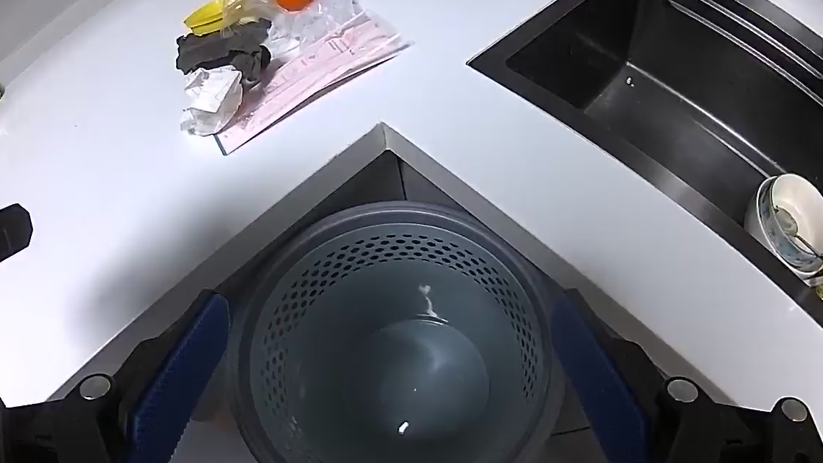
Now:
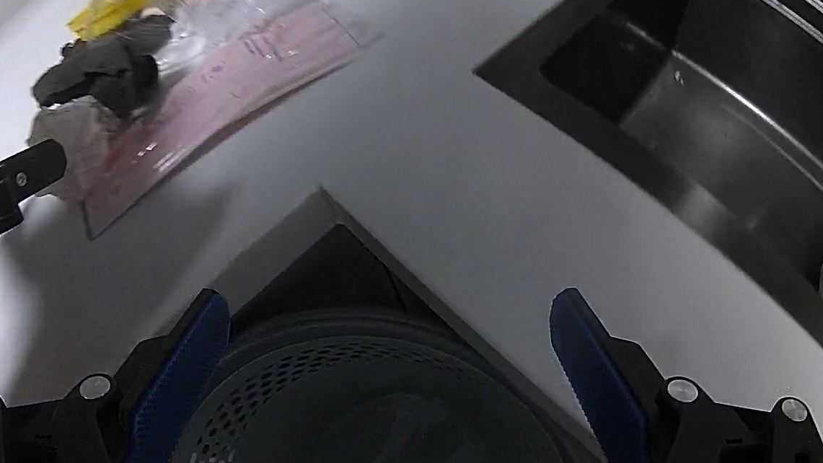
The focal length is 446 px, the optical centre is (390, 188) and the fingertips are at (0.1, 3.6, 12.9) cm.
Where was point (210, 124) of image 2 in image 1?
[310, 89]
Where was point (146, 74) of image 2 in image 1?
[266, 57]
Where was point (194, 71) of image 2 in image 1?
[295, 58]
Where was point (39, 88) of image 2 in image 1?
[185, 58]
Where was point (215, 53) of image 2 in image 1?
[310, 47]
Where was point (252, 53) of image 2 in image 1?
[334, 49]
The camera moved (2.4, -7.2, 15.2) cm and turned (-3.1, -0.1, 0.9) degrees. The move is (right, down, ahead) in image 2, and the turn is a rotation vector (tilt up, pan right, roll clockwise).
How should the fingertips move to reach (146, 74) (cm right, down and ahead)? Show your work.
Same point in image 1: (266, 57)
Lens distortion: too large to triangulate
Depth: about 21.7 cm
Right of the camera: about -13.7 cm
Down from the camera: about -6.4 cm
Offset = (right, down, depth) - fingertips = (-13.7, -6.4, 21.7) - (0.1, 3.6, 12.9) = (-13.8, -10.0, 8.8) cm
Between the fingers? no
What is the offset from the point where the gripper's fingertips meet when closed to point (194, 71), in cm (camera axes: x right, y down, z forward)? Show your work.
Same point in image 1: (295, 58)
Lens distortion: too large to triangulate
Depth: about 23.8 cm
Right of the camera: about -11.5 cm
Down from the camera: about -6.9 cm
Offset = (right, down, depth) - fingertips = (-11.5, -6.9, 23.8) - (0.1, 3.6, 12.9) = (-11.6, -10.5, 10.9) cm
Between the fingers? no
